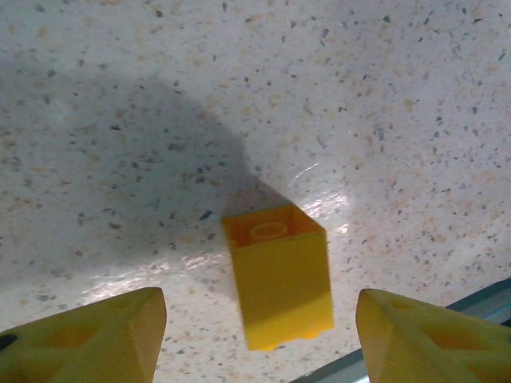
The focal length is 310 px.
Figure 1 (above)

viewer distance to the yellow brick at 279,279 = 99 mm
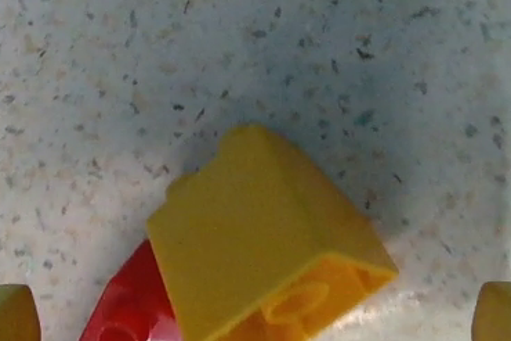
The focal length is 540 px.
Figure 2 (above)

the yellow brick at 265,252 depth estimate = 89 mm
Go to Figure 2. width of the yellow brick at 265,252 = 39 mm
